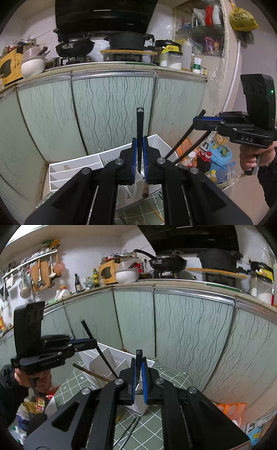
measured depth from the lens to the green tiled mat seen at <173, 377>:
14.8 inches
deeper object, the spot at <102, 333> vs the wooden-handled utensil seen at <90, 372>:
the spot at <102, 333>
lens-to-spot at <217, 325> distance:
14.9 inches
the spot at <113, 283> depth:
43.1 inches
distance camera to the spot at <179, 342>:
23.4 inches
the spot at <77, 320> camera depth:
29.4 inches
